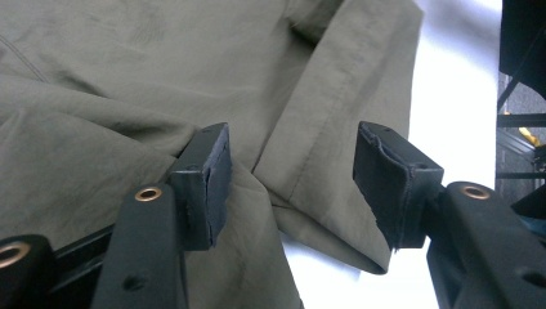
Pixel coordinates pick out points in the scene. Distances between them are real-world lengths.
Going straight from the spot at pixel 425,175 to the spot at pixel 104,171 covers 13.7 cm.
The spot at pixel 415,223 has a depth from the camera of 7.7 cm.
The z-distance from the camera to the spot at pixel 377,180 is 8.7 cm.
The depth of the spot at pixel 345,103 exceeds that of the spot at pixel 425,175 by 11.3 cm.
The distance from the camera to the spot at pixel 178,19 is 20.0 cm.
